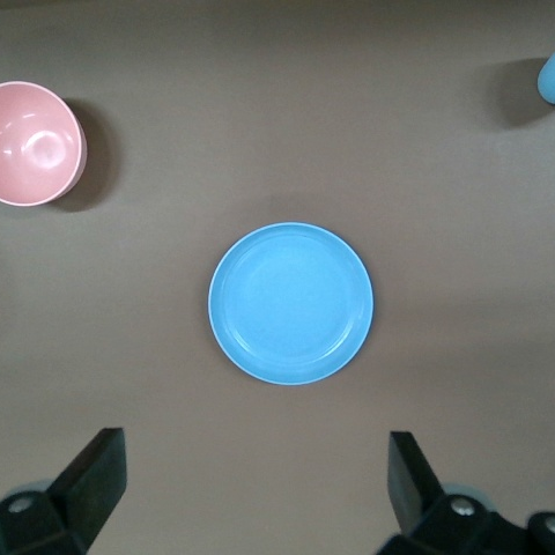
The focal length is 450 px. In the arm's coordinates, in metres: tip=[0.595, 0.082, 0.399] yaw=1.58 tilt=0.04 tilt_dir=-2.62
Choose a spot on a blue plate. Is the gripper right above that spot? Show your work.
Blue plate: at (290, 303)
Going straight down, the gripper lands at: (286, 302)
Gap right in the picture: about 0.005 m
Gap up in the picture: about -0.001 m
Picture right, in the arm's axes = (cos(yaw), sin(yaw)) = (cos(1.58), sin(1.58)) = (-0.009, 1.000)
Picture up, in the arm's axes = (-sin(yaw), cos(yaw)) = (-1.000, -0.009)
Move = gap right * picture right + gap up * picture up = 0.005 * (-0.009, 1.000) + (-0.001) * (-1.000, -0.009) = (0.001, 0.005) m
Target = tip + move = (0.595, 0.082) + (0.001, 0.005) = (0.596, 0.087) m
Distance to move = sqrt(0.001^2 + 0.005^2) = 0.005 m
Lined up (within 0.02 m)? 0.005 < 0.02, so yes
